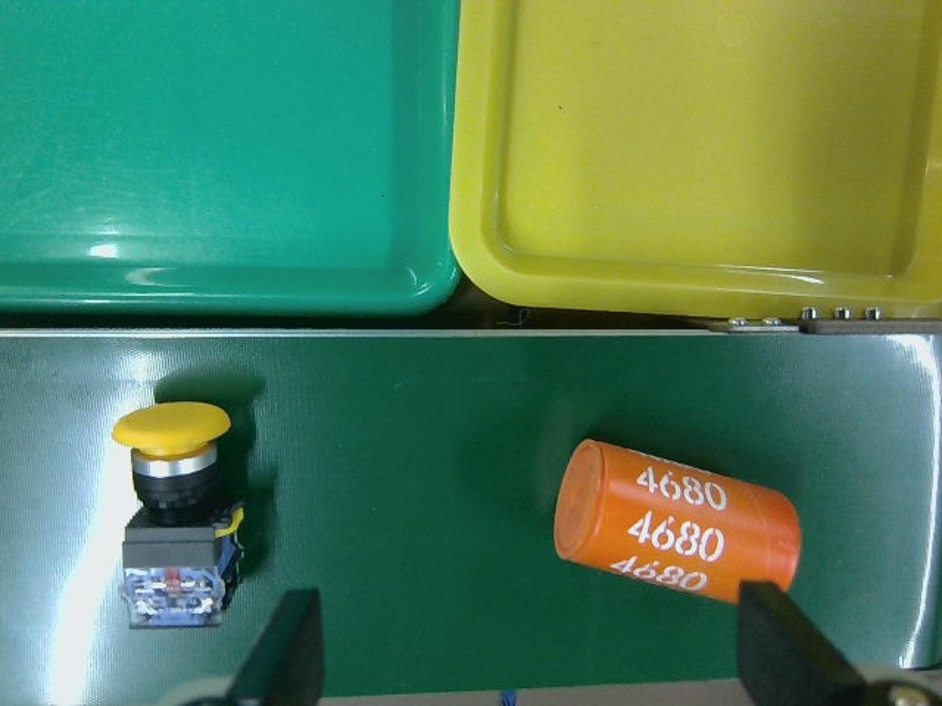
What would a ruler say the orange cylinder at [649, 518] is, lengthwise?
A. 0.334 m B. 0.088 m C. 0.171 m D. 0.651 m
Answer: B. 0.088 m
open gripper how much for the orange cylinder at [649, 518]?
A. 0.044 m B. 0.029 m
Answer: A. 0.044 m
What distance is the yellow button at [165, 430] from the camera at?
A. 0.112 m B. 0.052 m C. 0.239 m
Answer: C. 0.239 m
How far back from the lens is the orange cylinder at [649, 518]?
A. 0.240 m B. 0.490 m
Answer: A. 0.240 m
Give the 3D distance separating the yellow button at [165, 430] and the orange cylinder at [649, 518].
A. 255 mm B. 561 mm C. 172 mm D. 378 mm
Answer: C. 172 mm
